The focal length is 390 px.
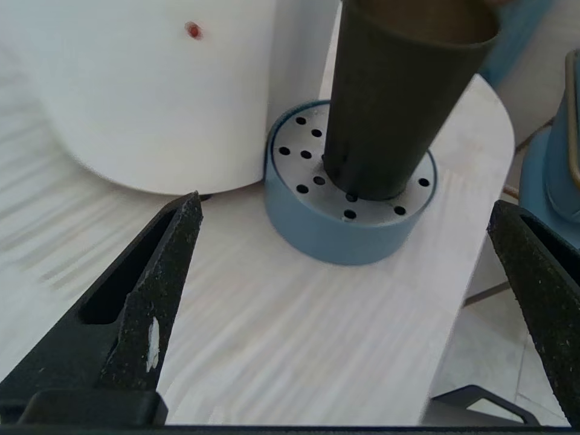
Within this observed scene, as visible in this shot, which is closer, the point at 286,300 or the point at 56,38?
the point at 56,38

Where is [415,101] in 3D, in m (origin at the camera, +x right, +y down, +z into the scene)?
(0.061, -0.056, 0.188)

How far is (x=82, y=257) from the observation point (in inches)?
10.31

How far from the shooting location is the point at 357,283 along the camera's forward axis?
27.3 centimetres

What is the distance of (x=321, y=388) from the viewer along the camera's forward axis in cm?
22.8

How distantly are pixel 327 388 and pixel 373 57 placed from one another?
18.2 centimetres

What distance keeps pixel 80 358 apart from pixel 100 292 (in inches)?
0.74

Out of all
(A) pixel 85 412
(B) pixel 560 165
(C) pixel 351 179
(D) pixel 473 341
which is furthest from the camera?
(D) pixel 473 341

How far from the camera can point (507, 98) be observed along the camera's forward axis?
3.694 ft

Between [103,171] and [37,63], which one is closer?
[37,63]

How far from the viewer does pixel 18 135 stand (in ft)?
1.05

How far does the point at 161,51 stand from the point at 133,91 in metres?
0.03

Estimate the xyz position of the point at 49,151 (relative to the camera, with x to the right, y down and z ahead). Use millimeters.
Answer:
(-186, -51, 314)

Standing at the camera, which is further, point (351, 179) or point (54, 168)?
point (54, 168)

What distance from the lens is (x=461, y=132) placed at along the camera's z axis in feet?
1.28

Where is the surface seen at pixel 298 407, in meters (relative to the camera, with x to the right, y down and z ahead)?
(0.005, 0.108, 0.221)

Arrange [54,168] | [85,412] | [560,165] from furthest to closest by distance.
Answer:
[560,165], [54,168], [85,412]

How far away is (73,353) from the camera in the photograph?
0.242ft

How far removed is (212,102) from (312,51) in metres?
0.08

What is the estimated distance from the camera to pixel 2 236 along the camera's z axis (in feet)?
0.87

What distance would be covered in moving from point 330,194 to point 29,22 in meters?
0.18

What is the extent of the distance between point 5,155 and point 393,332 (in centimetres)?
31.3

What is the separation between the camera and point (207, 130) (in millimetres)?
236
